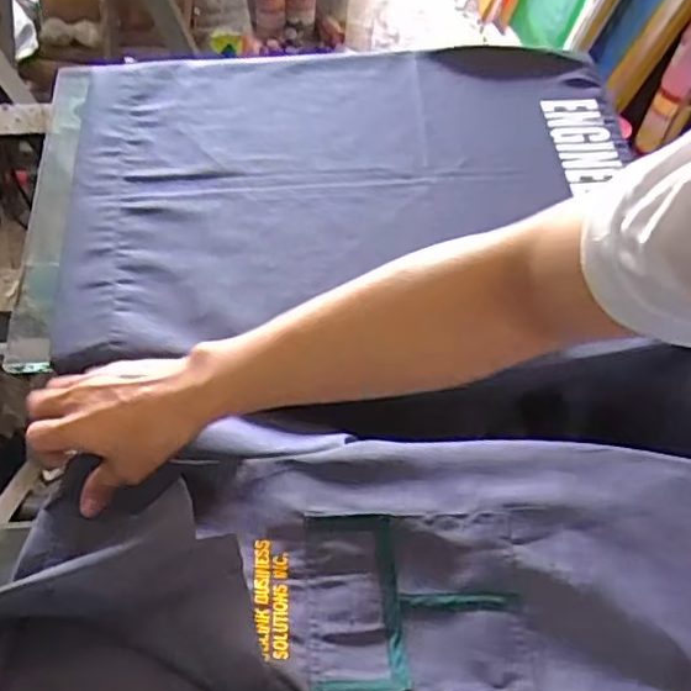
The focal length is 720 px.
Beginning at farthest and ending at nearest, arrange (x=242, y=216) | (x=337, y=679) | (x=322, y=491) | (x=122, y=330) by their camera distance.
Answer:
1. (x=242, y=216)
2. (x=122, y=330)
3. (x=322, y=491)
4. (x=337, y=679)

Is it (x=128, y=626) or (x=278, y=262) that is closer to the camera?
(x=128, y=626)

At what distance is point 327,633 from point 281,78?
23.99 inches

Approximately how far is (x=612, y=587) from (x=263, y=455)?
26.7 centimetres

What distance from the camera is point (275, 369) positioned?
18.14 inches

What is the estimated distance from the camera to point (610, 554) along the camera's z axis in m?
0.51

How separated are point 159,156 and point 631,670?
2.074 feet

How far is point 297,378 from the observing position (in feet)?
1.53

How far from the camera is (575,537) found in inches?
20.28

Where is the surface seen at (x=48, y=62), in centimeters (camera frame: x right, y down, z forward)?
(-77.3, -72.7, 188.5)

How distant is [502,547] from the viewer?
512 mm

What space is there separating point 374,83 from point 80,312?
0.42 metres

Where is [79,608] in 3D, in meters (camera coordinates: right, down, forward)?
(-0.175, 0.174, 0.455)

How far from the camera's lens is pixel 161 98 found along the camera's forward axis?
0.80 meters

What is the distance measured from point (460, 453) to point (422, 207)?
0.27 meters

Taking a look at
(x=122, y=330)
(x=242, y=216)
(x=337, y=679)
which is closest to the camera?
(x=337, y=679)

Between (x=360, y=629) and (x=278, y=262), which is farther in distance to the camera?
(x=278, y=262)

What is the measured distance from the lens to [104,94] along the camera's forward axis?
0.79m

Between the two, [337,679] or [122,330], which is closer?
[337,679]

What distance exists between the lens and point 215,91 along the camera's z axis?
2.645 feet

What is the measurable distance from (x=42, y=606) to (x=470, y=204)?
519mm

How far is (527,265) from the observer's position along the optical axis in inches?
15.89

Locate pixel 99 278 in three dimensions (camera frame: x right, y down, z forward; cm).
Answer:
(-22.7, -6.0, 65.5)
